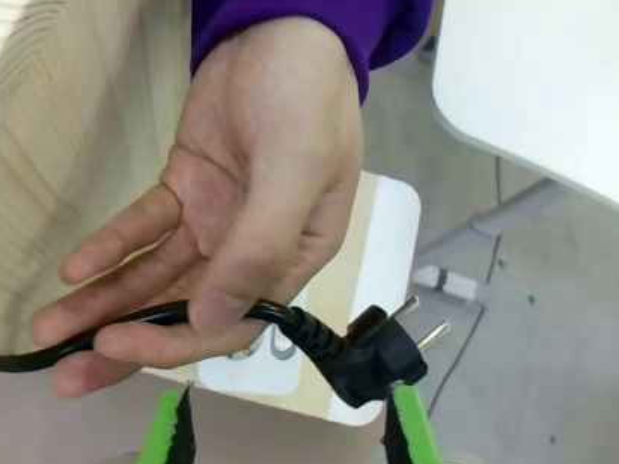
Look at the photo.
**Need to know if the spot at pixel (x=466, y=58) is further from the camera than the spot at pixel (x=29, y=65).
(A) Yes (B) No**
(A) Yes

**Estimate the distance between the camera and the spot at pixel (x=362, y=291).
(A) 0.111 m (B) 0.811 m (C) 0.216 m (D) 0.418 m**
(D) 0.418 m

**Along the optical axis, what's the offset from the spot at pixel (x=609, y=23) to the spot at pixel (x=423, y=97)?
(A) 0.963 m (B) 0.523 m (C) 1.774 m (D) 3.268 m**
(A) 0.963 m

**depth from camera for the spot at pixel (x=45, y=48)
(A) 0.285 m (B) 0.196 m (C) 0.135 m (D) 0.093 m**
(C) 0.135 m

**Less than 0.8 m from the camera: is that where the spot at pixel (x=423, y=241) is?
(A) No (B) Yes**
(A) No

